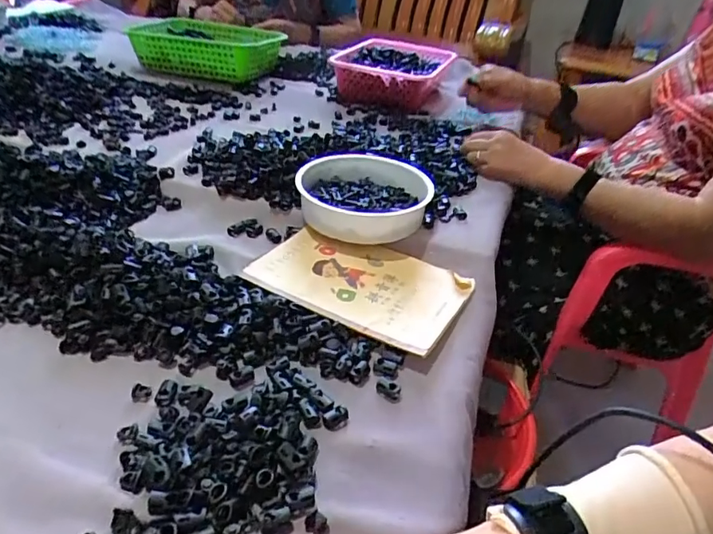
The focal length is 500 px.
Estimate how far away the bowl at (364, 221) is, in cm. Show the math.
Edge pixels: (296, 188), (434, 194)
Physical size ≈ 17.1 cm
Apparent size = √((434 - 296)² + (194 - 188)²) = 138 px
Distance from the camera = focal length · physical size / apparent size = 500 · 17.1 / 138 = 62.0 cm
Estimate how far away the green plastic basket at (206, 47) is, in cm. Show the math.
Edge pixels: (126, 36), (278, 59)
Physical size ≈ 32.8 cm
Apparent size = √((278 - 126)² + (59 - 36)²) = 154 px
Distance from the camera = focal length · physical size / apparent size = 500 · 32.8 / 154 = 106.5 cm
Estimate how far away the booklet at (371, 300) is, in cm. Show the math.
Edge pixels: (263, 254), (453, 321)
Physical size ≈ 21.0 cm
Apparent size = √((453 - 263)² + (321 - 254)²) = 201 px
Distance from the camera = focal length · physical size / apparent size = 500 · 21.0 / 201 = 52.2 cm
